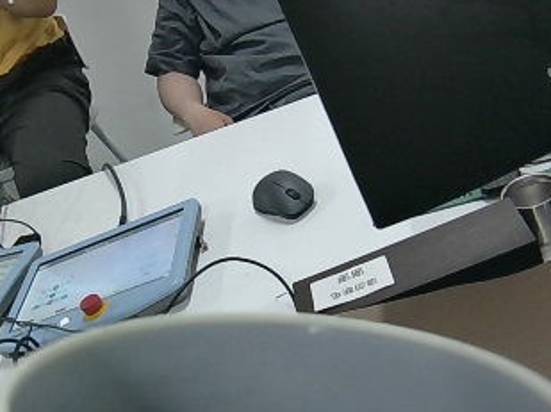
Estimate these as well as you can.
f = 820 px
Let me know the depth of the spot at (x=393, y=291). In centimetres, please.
about 77.5 centimetres
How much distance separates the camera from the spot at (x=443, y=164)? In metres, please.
about 0.723 metres
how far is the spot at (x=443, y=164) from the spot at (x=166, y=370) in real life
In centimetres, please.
about 60.0 centimetres
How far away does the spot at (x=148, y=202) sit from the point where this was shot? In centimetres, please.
about 132.3 centimetres
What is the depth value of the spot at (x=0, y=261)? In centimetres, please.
about 131.4 centimetres
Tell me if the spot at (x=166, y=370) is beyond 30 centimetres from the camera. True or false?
false
